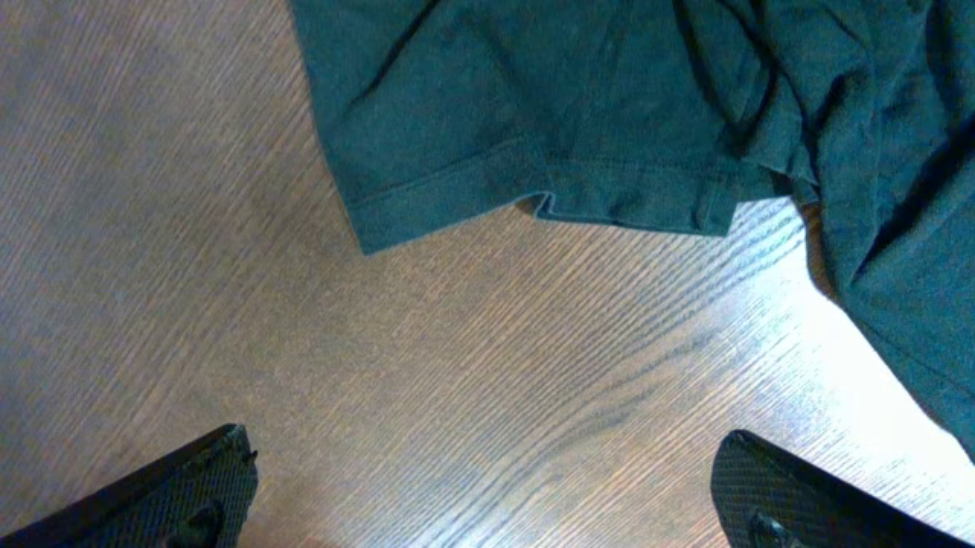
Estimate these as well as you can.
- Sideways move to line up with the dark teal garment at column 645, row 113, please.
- Right by 6.4 centimetres
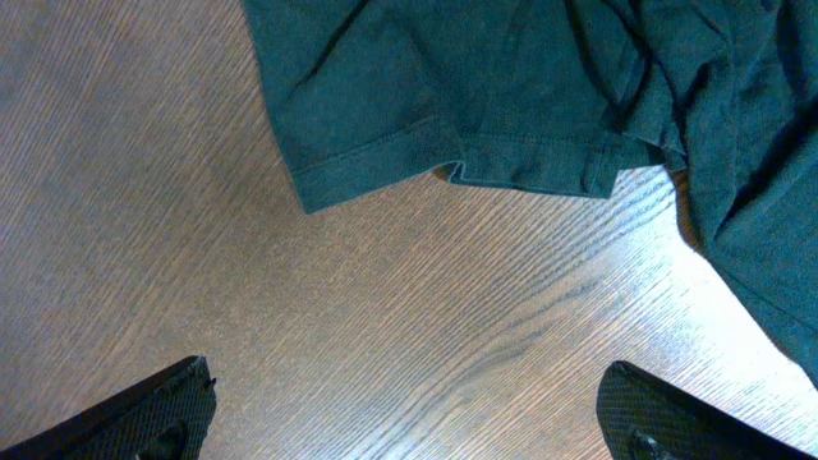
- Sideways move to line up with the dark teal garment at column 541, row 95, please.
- Right by 6.4 centimetres
